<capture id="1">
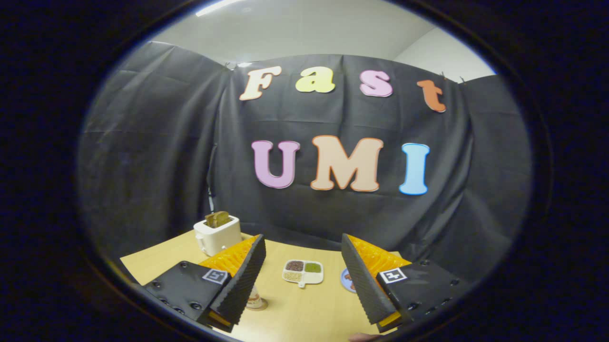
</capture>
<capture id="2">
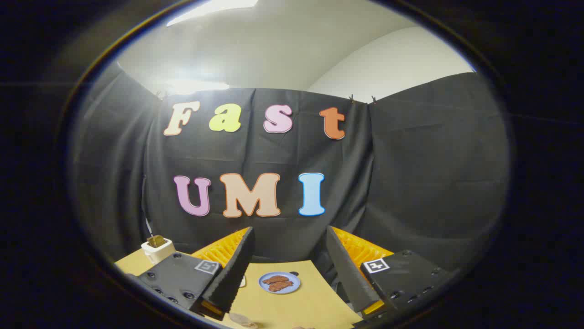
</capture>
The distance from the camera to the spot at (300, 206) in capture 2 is 900 millimetres.
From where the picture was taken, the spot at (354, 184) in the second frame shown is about 968 millimetres away.
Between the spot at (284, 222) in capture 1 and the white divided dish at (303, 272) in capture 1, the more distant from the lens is the spot at (284, 222) in capture 1.
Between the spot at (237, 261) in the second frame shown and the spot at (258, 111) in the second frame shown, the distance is 1046 millimetres.
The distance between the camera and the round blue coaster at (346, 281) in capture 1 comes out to 426 millimetres.
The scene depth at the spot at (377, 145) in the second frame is 964 millimetres.
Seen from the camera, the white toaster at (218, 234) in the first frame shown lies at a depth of 522 millimetres.
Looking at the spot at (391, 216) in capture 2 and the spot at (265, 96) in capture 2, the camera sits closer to the spot at (391, 216) in capture 2.
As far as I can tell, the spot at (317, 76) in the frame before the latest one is 776 millimetres from the camera.
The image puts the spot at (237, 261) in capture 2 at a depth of 84 millimetres.
